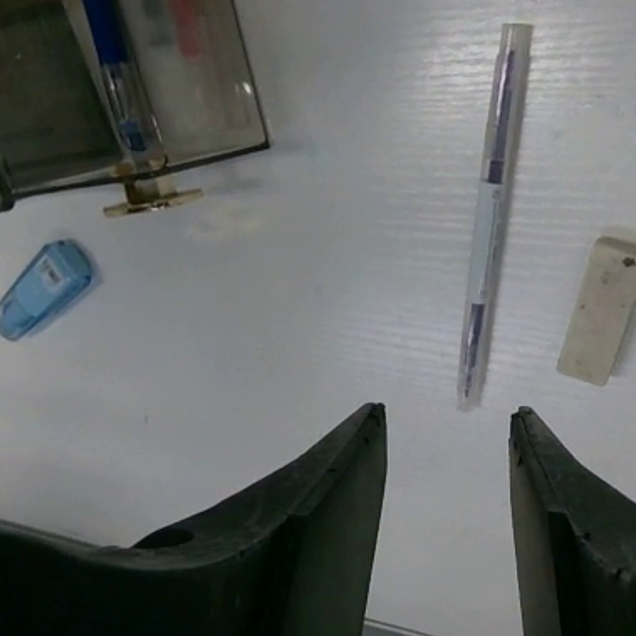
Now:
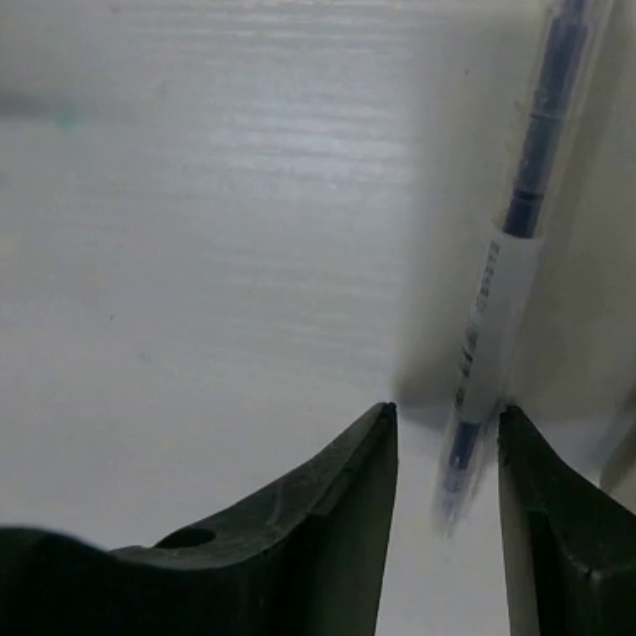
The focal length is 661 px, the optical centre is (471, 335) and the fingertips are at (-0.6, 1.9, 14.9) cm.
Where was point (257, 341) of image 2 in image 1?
[381, 274]
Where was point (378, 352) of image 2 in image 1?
[441, 275]
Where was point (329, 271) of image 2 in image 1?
[425, 225]
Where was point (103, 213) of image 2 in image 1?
[318, 201]
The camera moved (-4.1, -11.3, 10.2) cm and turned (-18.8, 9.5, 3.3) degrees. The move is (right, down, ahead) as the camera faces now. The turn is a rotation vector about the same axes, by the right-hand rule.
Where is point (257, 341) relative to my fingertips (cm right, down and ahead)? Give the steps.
In image 1: (381, 274)
Lens distortion: small
Without the rotation = (381, 274) rotated by (18.8, -9.5, -3.3) degrees = (240, 42)
Disparity in y = 42 − 341 = -299 px
Pixels from centre = 42 − 335 = -293 px
Depth = (focal length × move down − pixels from centre × move ahead) ÷ disparity = (661 × (-11.3) − (-293) × 10.2) ÷ (-299) = (-7469.3 − (-2988.6)) ÷ (-299) = -4480.7 ÷ (-299) = 15.0 cm
Right of the camera = (x − centre x) × depth ÷ focal length = (257 − 471) × 15.0 ÷ 661 = -4.9 cm
Down from the camera = (y − centre y) × depth ÷ focal length = (341 − 335) × 15.0 ÷ 661 = 0.1 cm
Offset = (right, down, depth) − fingertips = (-4.9, 0.1, 15.0) − (-0.6, 1.9, 14.9) = (-4.3, -1.8, 0.1) cm
Between the fingers? maybe
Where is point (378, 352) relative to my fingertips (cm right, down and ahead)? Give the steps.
In image 1: (441, 275)
Lens distortion: small
Without the rotation = (441, 275) rotated by (18.8, -9.5, -3.3) degrees = (310, 42)
Disparity in y = 42 − 352 = -310 px
Pixels from centre = 42 − 335 = -293 px
Depth = (focal length × move down − pixels from centre × move ahead) ÷ disparity = (661 × (-11.3) − (-293) × 10.2) ÷ (-310) = (-7469.3 − (-2988.6)) ÷ (-310) = -4480.7 ÷ (-310) = 14.5 cm
Right of the camera = (x − centre x) × depth ÷ focal length = (378 − 471) × 14.5 ÷ 661 = -2.0 cm
Down from the camera = (y − centre y) × depth ÷ focal length = (352 − 335) × 14.5 ÷ 661 = 0.4 cm
Offset = (right, down, depth) − fingertips = (-2.0, 0.4, 14.5) − (-0.6, 1.9, 14.9) = (-1.4, -1.5, -0.4) cm
Between the fingers? maybe
